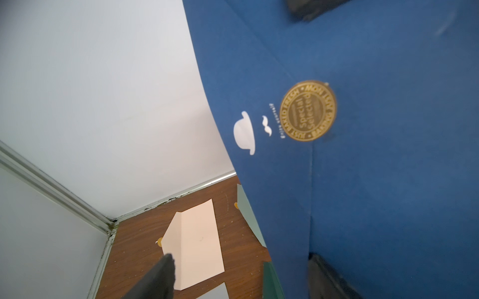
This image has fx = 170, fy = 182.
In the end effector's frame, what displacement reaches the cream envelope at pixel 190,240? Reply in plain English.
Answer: Move the gripper 13.7 cm to the left, 30.5 cm down and 26.2 cm forward.
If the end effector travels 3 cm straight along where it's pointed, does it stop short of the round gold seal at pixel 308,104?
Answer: nope
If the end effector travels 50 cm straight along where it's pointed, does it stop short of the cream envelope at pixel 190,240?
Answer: nope
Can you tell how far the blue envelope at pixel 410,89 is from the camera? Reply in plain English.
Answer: Approximately 5.8 cm.
